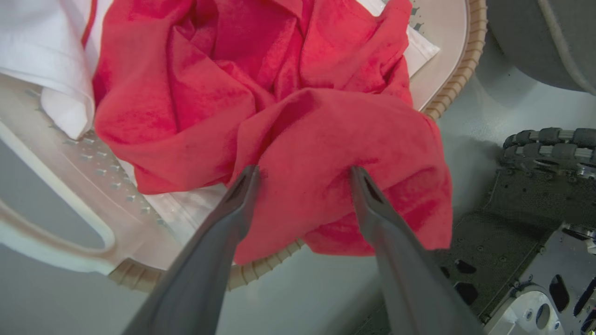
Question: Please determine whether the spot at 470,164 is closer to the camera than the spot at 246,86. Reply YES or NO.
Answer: NO

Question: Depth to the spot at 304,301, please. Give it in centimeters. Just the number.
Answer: 31.2

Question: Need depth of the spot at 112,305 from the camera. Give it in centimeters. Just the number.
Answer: 25.6

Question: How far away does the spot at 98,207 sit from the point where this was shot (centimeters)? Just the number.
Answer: 12.5

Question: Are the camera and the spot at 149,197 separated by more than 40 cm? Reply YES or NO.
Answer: NO

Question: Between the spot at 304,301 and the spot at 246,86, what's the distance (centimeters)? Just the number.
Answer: 30.1

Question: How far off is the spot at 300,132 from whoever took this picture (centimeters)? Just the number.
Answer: 11.3

